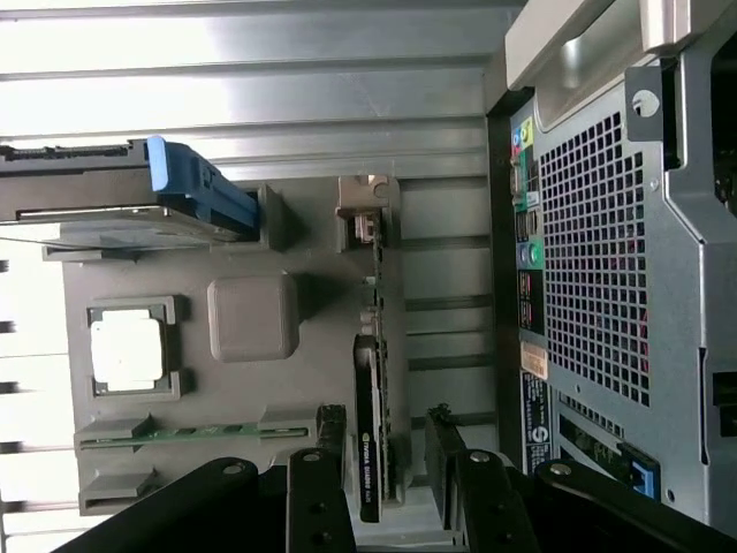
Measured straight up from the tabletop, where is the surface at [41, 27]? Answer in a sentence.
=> Measured up from the tabletop, the surface at [41, 27] is at 0.0 in.
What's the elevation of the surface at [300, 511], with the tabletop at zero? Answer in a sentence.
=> Measured up from the tabletop, the surface at [300, 511] is at 8.7 in.
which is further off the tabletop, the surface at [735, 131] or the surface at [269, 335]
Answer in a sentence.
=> Of the surface at [735, 131] and the surface at [269, 335], the surface at [269, 335] is higher.
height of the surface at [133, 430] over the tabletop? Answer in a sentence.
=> Relative to the tabletop, the height of the surface at [133, 430] is 1.2 in.
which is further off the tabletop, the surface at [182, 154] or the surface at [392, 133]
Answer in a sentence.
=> The one that's higher is the surface at [182, 154].
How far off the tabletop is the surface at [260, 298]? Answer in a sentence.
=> Relative to the tabletop, the height of the surface at [260, 298] is 5.8 in.
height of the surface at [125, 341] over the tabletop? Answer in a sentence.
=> Relative to the tabletop, the height of the surface at [125, 341] is 1.0 in.
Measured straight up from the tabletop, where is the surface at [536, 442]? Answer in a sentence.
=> The surface at [536, 442] is 0.6 in above the tabletop.
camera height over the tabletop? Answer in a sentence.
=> The camera is 11.8 in above the tabletop.
